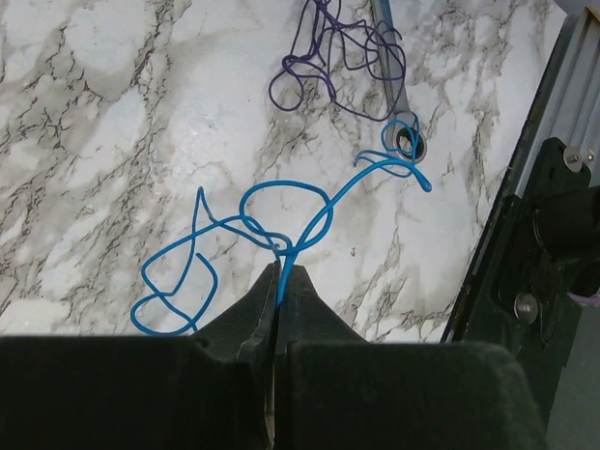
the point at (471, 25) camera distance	0.386 meters.
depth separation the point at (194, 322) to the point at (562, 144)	0.161 meters.
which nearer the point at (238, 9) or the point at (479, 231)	The point at (238, 9).
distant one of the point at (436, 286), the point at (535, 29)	The point at (535, 29).
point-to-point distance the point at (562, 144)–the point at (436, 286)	0.235 meters.
